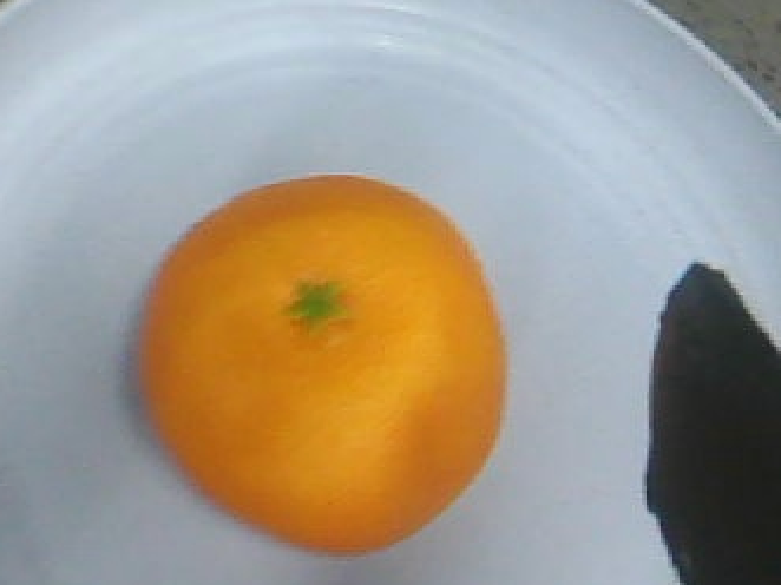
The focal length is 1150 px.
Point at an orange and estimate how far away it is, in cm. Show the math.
Location: (324, 345)
Opposite edges: (322, 178), (322, 550)
Apparent size = 550 - 178 = 372 px
Physical size ≈ 6.6 cm
Distance from the camera = focal length * physical size / apparent size = 1150 * 6.6 / 372 = 20.4 cm
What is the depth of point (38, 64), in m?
0.262
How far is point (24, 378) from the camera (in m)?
0.250
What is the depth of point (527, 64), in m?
0.281
